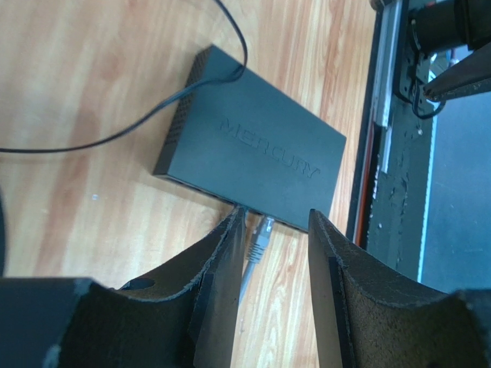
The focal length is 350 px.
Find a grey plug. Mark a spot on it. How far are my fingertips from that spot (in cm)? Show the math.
Where the fingertips would meet: at (276, 221), depth ≈ 14.9 cm
Grey plug: at (259, 240), depth ≈ 28.0 cm
Ahead = object depth − fingertip depth = 28.0 − 14.9 = 13.1 cm
Right of the fingertips ≈ -1.4 cm
Down from the fingertips ≈ 3.2 cm
Straight-line distance = √(ahead² + right² + down²) = √(13.1² + (-1.4)² + 3.2²) = 13.6 cm
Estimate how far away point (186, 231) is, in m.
0.257
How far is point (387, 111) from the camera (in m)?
0.434
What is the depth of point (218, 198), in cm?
26.7
